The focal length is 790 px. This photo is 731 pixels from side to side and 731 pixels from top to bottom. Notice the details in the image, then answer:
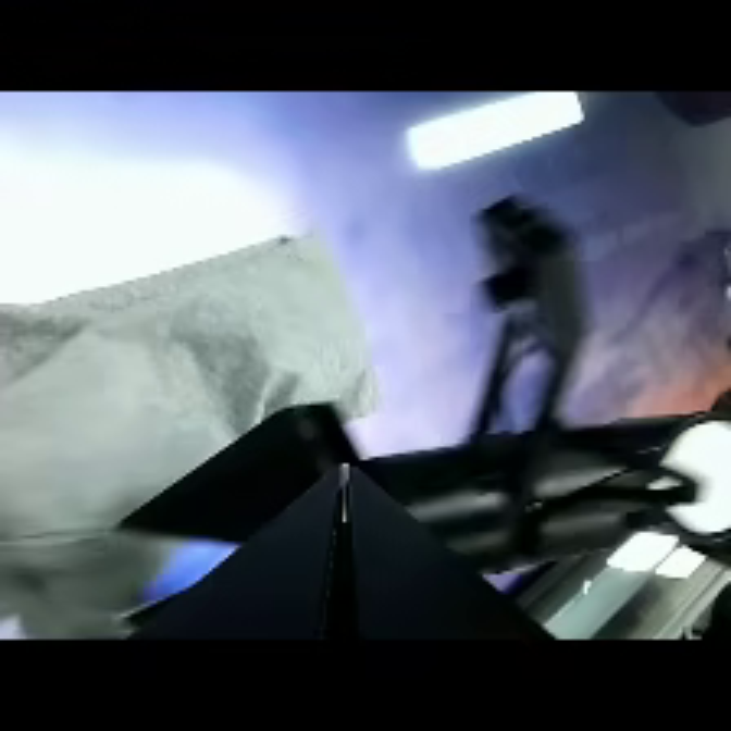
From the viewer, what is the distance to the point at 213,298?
0.492 metres

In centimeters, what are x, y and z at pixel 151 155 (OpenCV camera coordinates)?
(-11.5, -13.6, 47.9)

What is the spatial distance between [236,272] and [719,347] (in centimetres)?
60.2

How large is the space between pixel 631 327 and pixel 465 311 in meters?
0.226

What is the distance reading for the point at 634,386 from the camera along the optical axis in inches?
30.14

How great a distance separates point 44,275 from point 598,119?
558 millimetres

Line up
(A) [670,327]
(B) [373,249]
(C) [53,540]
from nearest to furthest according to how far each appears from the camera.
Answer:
(C) [53,540] → (B) [373,249] → (A) [670,327]

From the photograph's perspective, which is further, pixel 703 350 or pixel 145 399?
pixel 703 350

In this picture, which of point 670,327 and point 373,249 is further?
point 670,327

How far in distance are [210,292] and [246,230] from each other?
0.053 m

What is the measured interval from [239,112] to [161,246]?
112mm

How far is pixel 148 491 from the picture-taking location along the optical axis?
45.1 cm

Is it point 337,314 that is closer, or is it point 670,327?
point 337,314

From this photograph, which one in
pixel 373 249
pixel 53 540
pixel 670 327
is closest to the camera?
pixel 53 540

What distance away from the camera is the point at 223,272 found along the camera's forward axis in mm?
500

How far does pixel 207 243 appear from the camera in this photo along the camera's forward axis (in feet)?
1.628

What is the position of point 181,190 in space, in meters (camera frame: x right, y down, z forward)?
(-0.099, -0.117, 0.489)

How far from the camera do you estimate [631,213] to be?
0.776 meters

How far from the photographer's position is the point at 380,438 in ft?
1.886

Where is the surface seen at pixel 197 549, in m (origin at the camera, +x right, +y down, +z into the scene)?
(-0.085, 0.103, 0.468)

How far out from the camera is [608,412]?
0.738 m

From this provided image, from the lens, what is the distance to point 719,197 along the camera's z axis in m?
0.882

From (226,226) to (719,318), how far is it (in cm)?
60.9
